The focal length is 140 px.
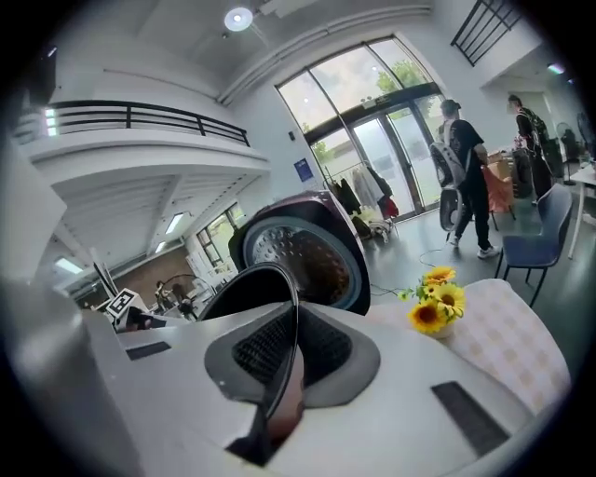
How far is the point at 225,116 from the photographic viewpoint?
8.852ft

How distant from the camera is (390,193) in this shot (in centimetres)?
230.0

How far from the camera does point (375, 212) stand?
8.434 feet

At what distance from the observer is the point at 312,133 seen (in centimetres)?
280.4

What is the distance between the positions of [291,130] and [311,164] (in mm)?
936

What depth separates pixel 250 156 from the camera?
103.03 inches

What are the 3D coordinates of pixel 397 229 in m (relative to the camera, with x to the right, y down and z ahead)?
(2.014, -0.119, 2.509)

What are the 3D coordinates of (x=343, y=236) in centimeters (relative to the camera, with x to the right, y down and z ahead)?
(6.0, 0.1, 18.0)

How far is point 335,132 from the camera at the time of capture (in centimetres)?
265.3

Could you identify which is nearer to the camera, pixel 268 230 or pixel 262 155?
pixel 268 230

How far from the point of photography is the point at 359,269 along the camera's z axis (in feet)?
0.64

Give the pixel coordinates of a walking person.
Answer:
(463, 178)

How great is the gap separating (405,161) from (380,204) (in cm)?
122.7

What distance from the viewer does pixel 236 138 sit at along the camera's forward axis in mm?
2747

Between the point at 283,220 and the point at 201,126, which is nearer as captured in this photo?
the point at 283,220

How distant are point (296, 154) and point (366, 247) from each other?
2467 mm

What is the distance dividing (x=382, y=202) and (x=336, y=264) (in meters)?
2.73

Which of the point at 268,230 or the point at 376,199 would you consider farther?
the point at 376,199
